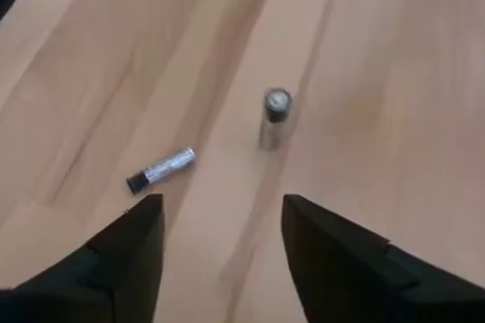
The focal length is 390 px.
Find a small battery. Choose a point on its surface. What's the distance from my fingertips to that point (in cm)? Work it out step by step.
Where the fingertips would meet: pixel (226, 210), depth ~ 10.9 cm
Small battery: pixel (182, 159), depth ~ 23.1 cm
Forward = object depth - fingertip depth = 23.1 - 10.9 = 12.2 cm
Right of the fingertips ~ -1.4 cm
Down from the fingertips ~ -0.9 cm
Total distance = sqrt(forward**2 + right**2 + down**2) = sqrt(12.2**2 + (-1.4)**2 + (-0.9)**2) = 12.3 cm
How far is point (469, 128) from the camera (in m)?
0.235
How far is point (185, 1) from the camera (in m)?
0.294
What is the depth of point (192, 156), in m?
0.233
